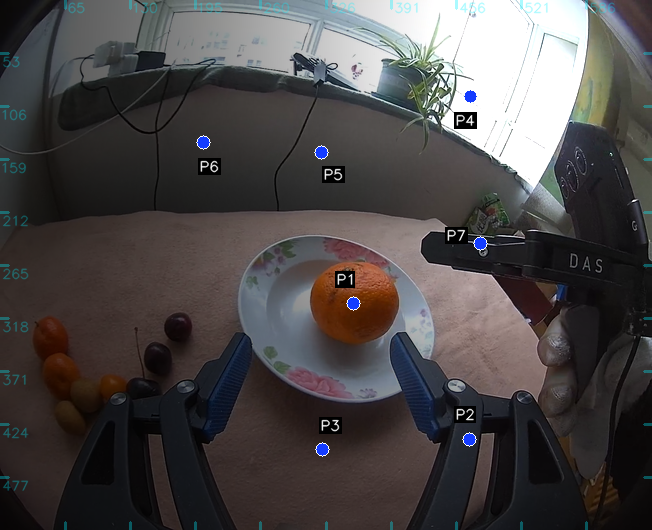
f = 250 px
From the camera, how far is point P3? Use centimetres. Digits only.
14.3
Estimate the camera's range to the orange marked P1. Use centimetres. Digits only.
18.4
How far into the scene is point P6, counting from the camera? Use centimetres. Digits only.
34.9
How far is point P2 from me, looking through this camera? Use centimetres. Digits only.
4.7
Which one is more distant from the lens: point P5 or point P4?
point P4
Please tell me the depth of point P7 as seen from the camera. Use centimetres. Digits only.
10.8
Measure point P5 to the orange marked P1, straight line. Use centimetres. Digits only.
36.1
